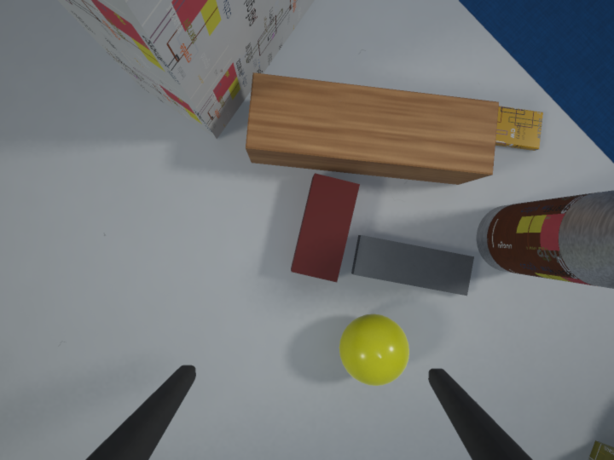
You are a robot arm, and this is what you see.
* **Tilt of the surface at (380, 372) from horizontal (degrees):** 23
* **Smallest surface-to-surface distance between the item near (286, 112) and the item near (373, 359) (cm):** 9.1
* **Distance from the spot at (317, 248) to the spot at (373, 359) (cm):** 7.4
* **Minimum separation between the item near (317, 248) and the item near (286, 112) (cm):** 0.6
